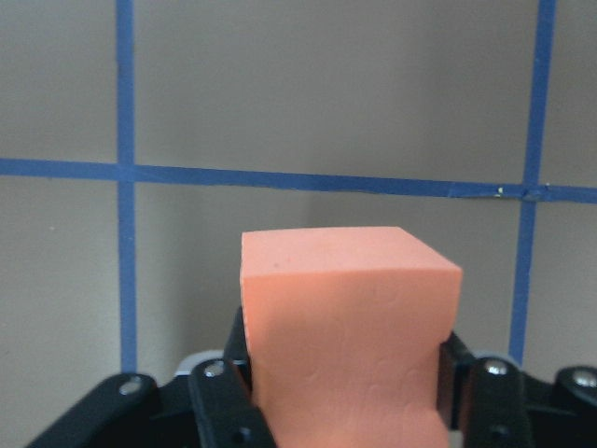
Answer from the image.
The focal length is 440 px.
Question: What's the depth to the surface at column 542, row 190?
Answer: 26.8 cm.

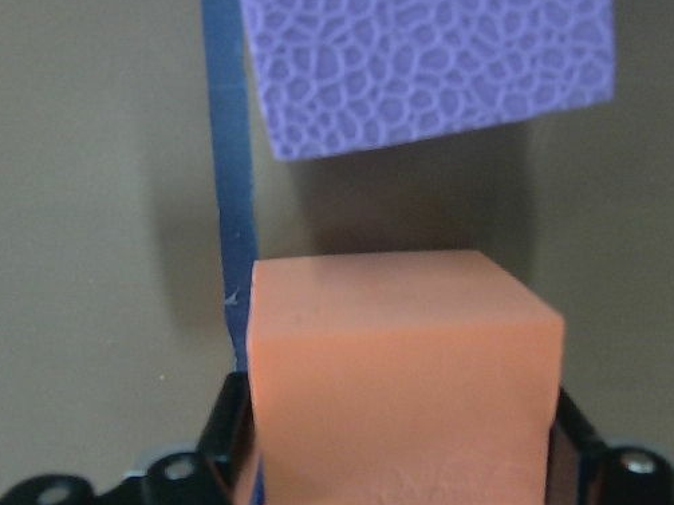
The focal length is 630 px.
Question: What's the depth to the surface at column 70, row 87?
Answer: 16.0 cm.

